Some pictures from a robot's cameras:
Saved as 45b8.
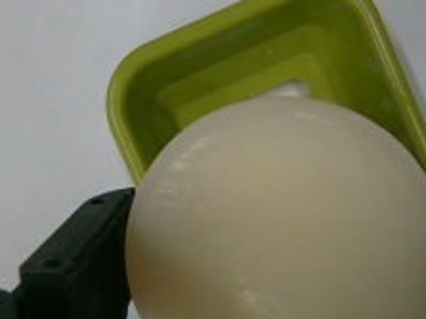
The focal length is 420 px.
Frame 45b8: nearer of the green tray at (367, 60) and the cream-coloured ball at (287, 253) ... cream-coloured ball
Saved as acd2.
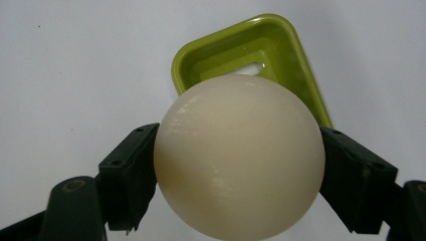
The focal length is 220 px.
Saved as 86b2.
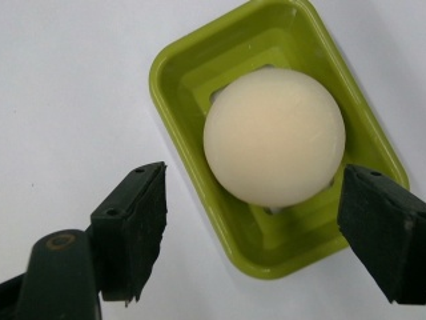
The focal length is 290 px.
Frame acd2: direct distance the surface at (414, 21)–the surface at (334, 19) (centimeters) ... 6.4
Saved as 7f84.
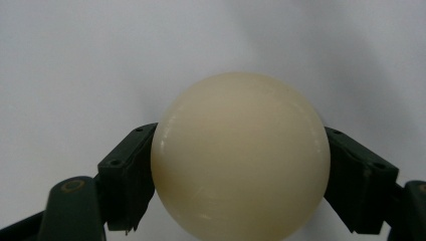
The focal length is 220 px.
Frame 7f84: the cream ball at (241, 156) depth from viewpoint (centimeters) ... 7.4
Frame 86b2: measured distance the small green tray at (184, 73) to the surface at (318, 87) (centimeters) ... 7.5
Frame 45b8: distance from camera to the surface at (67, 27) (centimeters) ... 17.4
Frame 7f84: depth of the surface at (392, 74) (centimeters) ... 10.4
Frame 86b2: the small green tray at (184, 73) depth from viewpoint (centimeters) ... 16.4
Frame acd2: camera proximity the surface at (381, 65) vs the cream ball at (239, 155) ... cream ball at (239, 155)
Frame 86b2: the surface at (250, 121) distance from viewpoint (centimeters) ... 12.9
